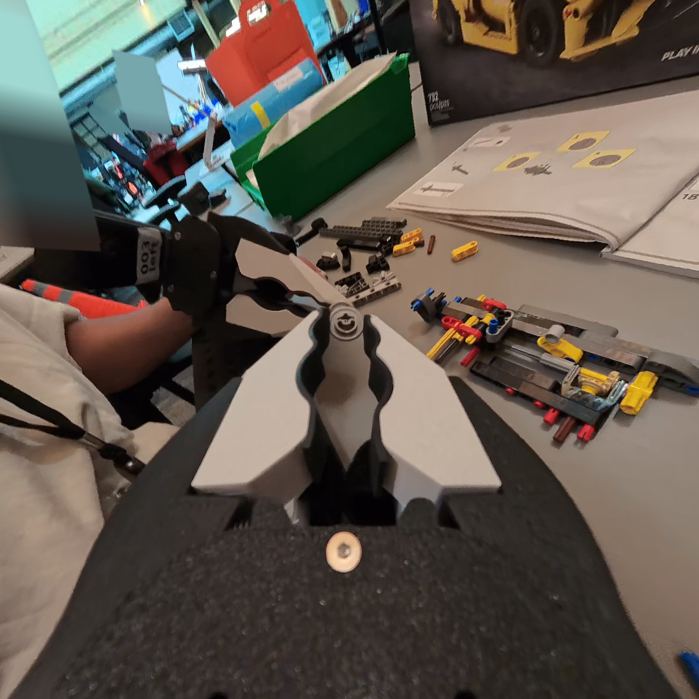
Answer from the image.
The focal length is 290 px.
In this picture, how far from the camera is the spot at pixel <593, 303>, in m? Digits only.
0.193
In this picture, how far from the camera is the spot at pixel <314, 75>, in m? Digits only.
1.004
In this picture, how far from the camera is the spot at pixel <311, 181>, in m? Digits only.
0.461
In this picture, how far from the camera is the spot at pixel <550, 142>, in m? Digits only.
0.320
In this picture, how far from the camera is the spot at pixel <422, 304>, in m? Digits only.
0.224
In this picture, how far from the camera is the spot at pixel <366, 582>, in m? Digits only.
0.046
